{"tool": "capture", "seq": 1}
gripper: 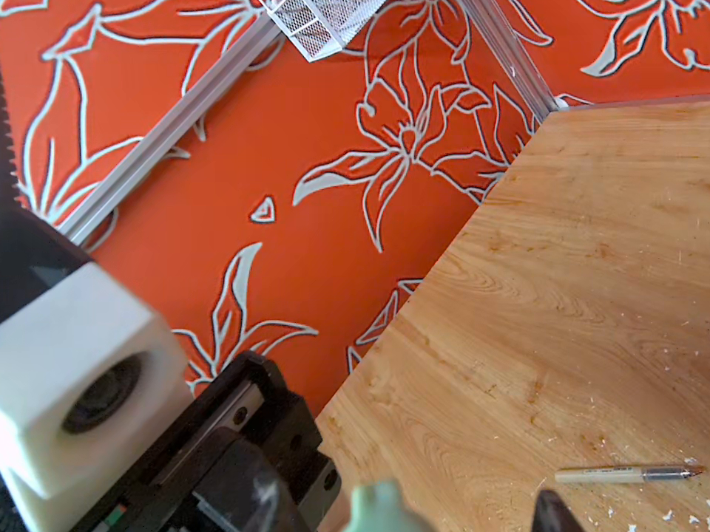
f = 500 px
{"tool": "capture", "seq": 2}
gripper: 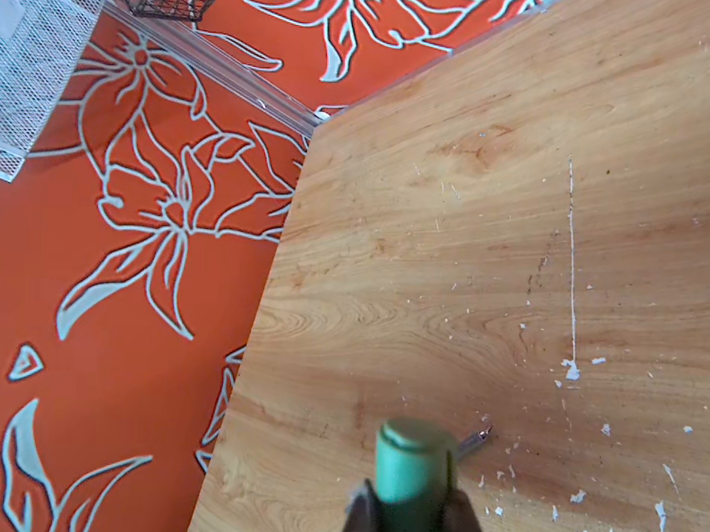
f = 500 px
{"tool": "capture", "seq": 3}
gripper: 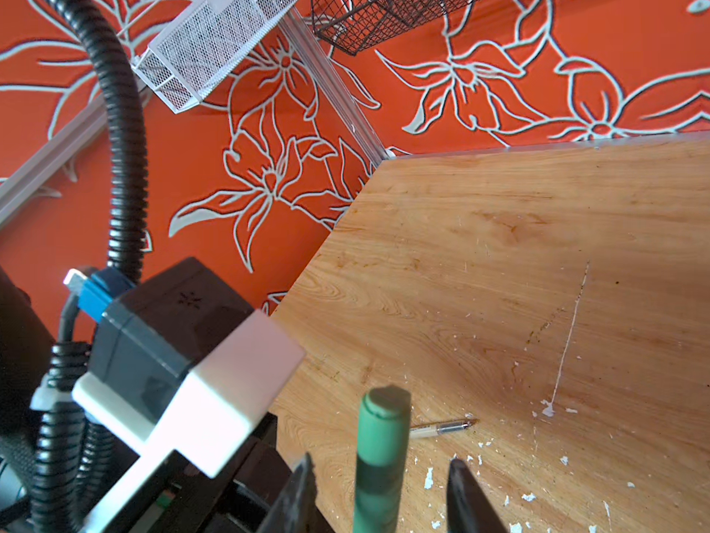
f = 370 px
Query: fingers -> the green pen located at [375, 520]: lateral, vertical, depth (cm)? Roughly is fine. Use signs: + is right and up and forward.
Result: 0, 0, -1
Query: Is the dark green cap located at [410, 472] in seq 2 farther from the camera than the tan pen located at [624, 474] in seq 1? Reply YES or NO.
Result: NO
